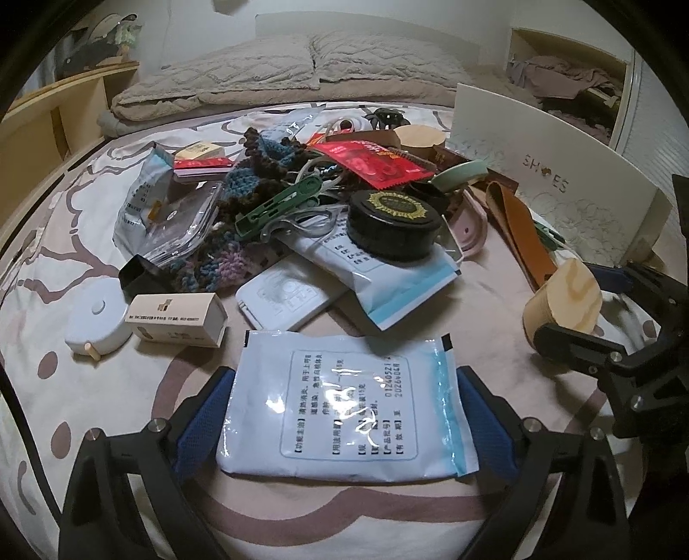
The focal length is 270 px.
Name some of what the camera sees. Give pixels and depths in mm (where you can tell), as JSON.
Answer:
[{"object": "white-and-blue medicine sachet", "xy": [345, 401], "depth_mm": 97}, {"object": "white tape measure", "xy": [97, 319]}, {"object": "small cream carton", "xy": [177, 319], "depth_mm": 102}, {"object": "black round tin", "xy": [394, 226], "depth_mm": 113}]

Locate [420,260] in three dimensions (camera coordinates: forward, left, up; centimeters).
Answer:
(12.6, -3.8, 1.8)

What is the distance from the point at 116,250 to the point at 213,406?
0.19 meters

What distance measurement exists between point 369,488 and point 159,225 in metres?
0.21

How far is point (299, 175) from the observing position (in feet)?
0.49

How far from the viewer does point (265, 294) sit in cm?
13.2

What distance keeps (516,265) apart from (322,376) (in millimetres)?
161

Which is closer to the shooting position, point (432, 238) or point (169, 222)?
point (432, 238)

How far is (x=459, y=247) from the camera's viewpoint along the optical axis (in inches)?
5.78

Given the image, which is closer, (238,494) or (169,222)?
(238,494)

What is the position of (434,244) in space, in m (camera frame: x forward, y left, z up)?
(0.138, -0.051, 0.029)

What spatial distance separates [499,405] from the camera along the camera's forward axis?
0.248 feet

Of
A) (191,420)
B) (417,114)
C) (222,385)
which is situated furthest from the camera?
(417,114)

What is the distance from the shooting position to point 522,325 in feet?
0.43

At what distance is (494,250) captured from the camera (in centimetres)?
17.5

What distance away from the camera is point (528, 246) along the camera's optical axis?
169 mm

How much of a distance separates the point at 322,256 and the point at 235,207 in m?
0.06

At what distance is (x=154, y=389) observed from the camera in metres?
0.10
